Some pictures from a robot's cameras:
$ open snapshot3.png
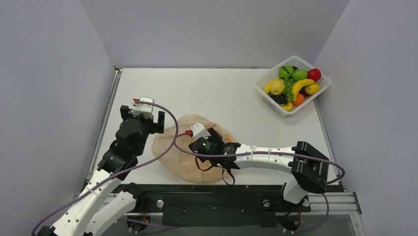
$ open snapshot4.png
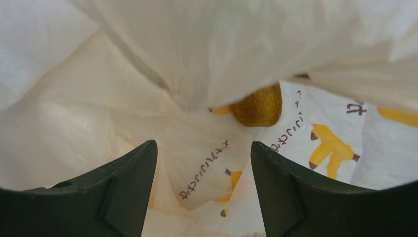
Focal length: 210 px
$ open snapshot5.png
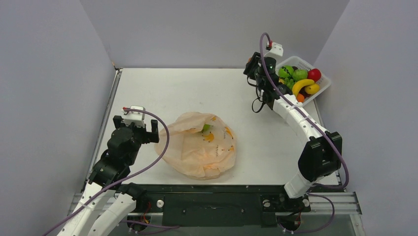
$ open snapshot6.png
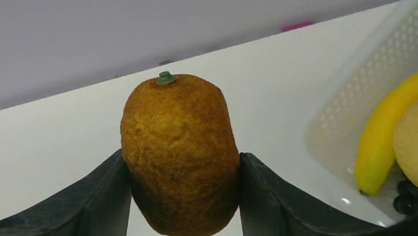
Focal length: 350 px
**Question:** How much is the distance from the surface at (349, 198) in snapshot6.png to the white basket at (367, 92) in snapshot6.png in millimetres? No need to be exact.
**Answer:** 129 millimeters.

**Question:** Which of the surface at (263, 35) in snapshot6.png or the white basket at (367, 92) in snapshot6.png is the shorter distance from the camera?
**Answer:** The white basket at (367, 92) in snapshot6.png.

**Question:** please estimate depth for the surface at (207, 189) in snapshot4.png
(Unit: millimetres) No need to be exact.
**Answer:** 238 millimeters.

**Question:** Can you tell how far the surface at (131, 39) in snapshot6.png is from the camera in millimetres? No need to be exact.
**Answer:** 485 millimeters.

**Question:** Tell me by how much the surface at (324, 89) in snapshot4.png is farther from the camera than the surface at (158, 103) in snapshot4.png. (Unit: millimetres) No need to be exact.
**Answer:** 60 millimeters.

